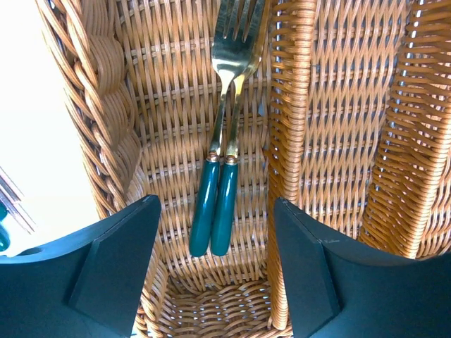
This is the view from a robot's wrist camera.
I need to line up with the teal handle near (221,232). How far sideways? Tell me briefly. -> 0.3 cm right, more or less.
How far does the hand need to go straight ahead to be even with the teal handle near (221,232)? Tell me briefly. -> Roughly 1.2 cm.
